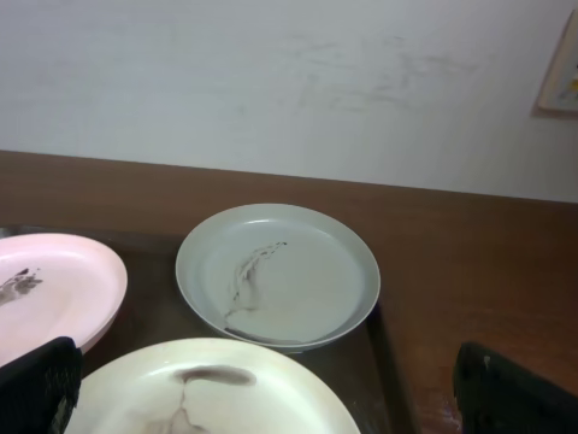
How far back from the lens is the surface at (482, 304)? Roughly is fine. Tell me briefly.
Relative to the camera, the surface at (482, 304) sits at a depth of 394mm.

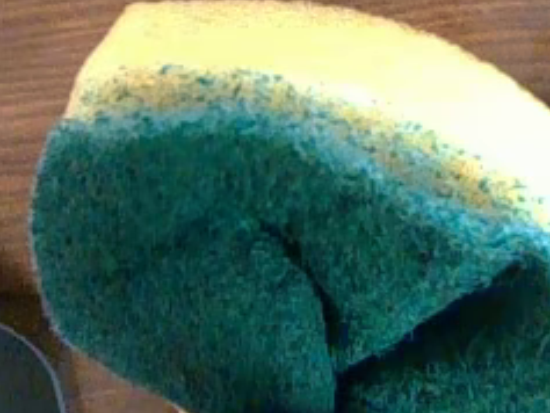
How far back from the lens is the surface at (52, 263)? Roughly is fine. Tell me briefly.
Relative to the camera, the surface at (52, 263) sits at a depth of 79mm.

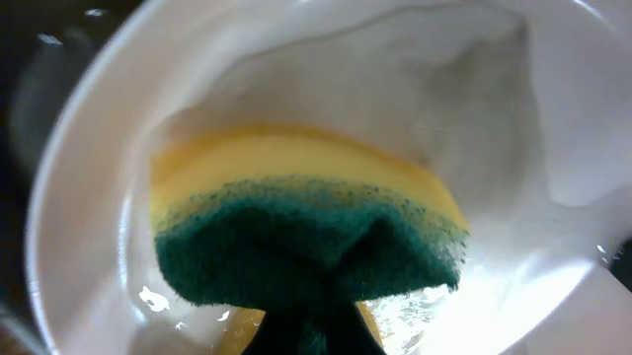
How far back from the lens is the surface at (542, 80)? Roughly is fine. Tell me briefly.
Relative to the camera, the surface at (542, 80) sits at a depth of 83mm.

